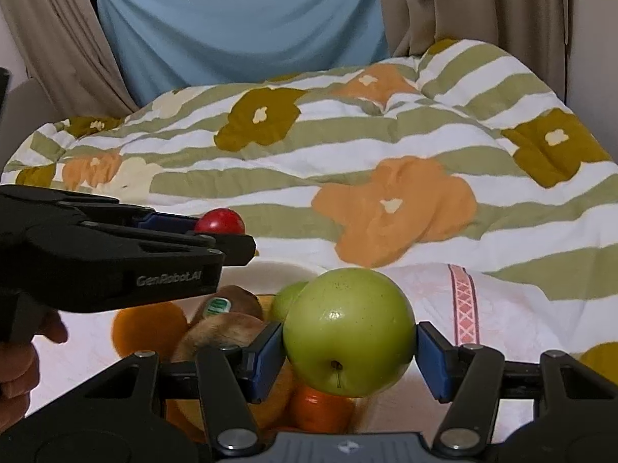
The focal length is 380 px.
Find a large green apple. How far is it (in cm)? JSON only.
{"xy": [348, 329], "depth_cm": 12.1}
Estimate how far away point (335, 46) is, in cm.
130.2
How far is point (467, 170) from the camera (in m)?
0.635
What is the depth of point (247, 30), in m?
1.268
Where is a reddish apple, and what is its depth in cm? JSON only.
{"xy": [218, 222], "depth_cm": 21.4}
